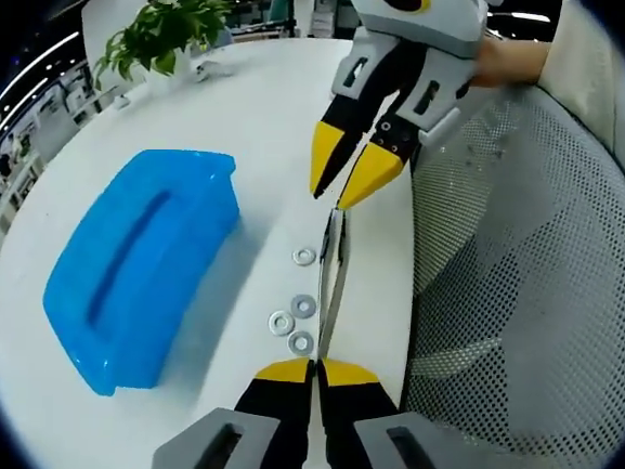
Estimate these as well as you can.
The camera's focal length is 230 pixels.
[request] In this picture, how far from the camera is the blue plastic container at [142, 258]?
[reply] 15.4 centimetres
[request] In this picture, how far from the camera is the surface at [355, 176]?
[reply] 12.7 centimetres
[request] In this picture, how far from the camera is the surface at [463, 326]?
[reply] 14.0 centimetres
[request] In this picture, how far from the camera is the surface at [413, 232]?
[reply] 17.4 centimetres
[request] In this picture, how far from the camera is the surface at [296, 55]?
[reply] 60.4 centimetres
